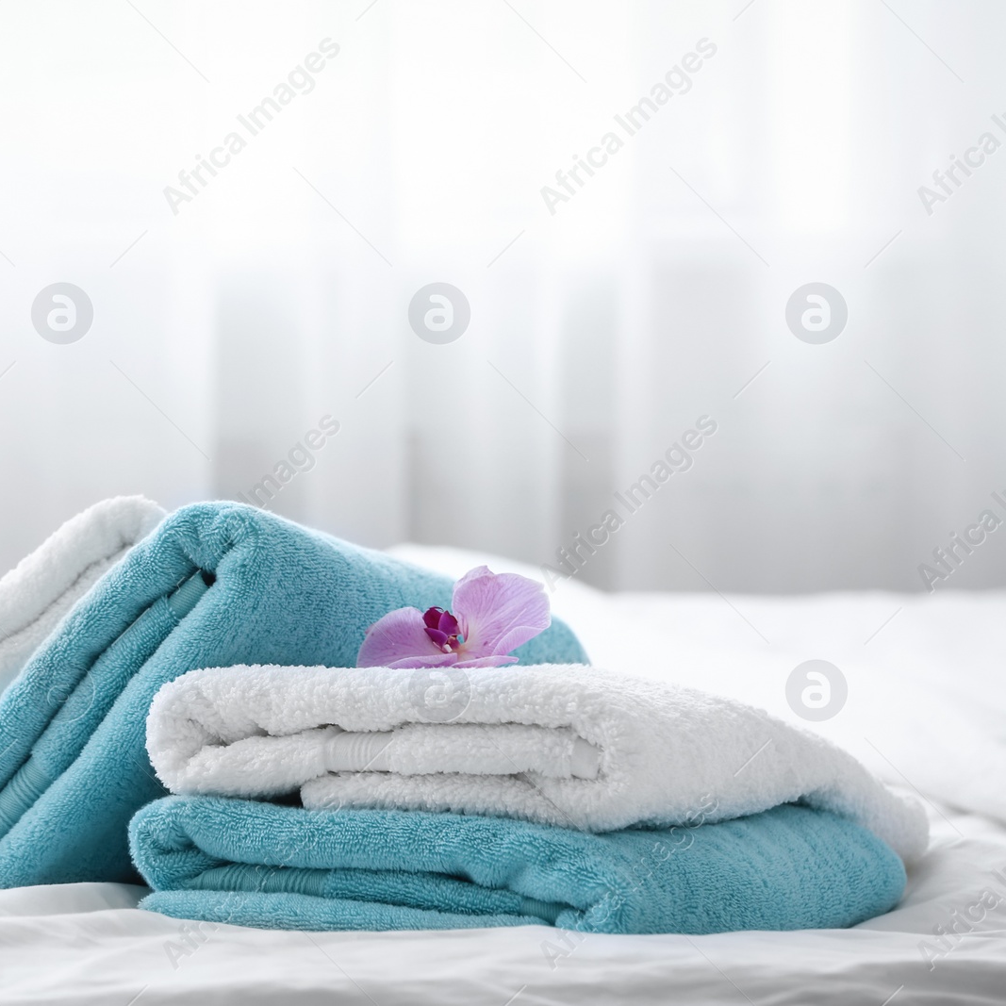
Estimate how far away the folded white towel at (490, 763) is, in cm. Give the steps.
Endpoints: (147, 734), (912, 802)
Real size: about 32.0 cm
Size in pixels = sqrt((912 - 147)^2 + (802 - 734)^2) = 768 px
Focal length: about 3430 px
Depth = focal length * real size / size in pixels = 3430 * 32.0 / 768 = 142.9 cm
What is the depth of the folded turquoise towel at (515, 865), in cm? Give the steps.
Endpoints: (134, 861), (905, 875)
Real size: about 32.2 cm
Size in pixels = sqrt((905 - 134)^2 + (875 - 861)^2) = 771 px
Depth = focal length * real size / size in pixels = 3430 * 32.2 / 771 = 143.3 cm
